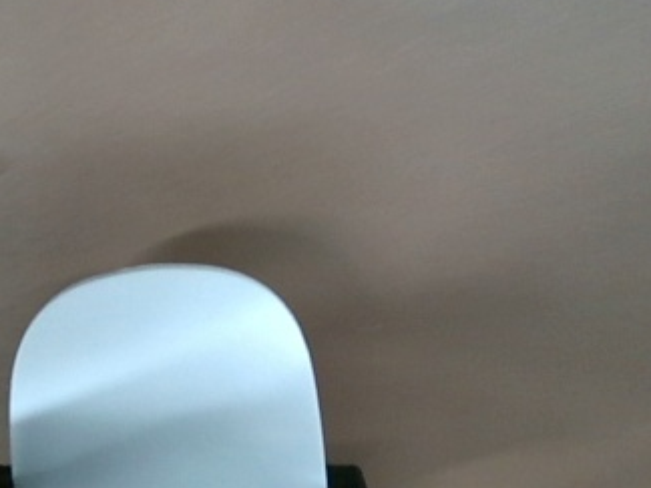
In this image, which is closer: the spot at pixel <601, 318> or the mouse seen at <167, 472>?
mouse seen at <167, 472>
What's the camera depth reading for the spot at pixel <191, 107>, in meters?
0.163
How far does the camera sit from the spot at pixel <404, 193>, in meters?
0.174
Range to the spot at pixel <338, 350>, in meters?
0.180
